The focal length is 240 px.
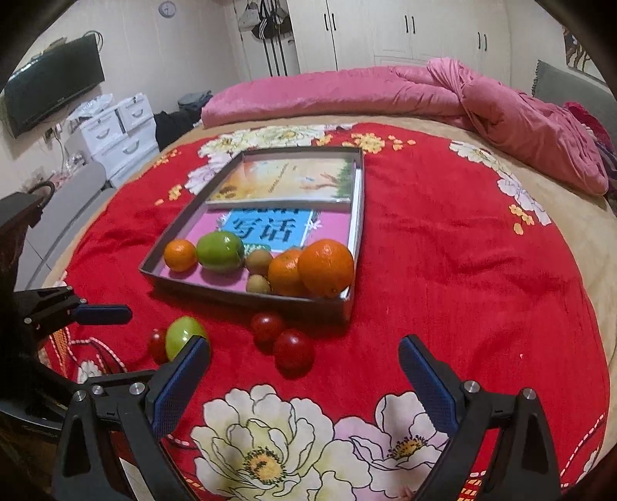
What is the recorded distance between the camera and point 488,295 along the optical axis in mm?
178

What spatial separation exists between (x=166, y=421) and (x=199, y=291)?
0.153 metres

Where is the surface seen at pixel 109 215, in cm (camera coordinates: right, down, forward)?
(-43.4, -11.9, 37.7)

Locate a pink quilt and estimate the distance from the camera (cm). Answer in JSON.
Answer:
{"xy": [424, 92], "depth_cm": 50.8}

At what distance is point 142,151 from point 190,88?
1275 millimetres

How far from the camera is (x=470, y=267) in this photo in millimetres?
203

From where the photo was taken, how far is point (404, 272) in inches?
8.32

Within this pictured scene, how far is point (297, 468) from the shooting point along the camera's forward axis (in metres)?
0.118

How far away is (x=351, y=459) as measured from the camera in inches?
4.54

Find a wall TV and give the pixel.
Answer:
(53, 84)

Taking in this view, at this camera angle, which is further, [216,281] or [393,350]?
[216,281]

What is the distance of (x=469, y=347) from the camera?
14.9 cm

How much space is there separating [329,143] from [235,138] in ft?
0.793

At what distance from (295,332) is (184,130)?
1799 millimetres

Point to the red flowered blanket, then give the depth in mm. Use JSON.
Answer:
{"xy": [462, 269], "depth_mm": 205}

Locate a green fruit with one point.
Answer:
(184,334)

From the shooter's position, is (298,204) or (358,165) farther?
(358,165)

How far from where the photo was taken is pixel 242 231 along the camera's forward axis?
279 mm

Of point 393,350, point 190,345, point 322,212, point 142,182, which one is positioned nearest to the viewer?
point 190,345

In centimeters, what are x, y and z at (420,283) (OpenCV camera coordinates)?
(10.6, 1.3, 20.2)

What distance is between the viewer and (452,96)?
0.485m

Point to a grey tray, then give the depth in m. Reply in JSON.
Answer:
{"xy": [246, 298], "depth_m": 0.186}
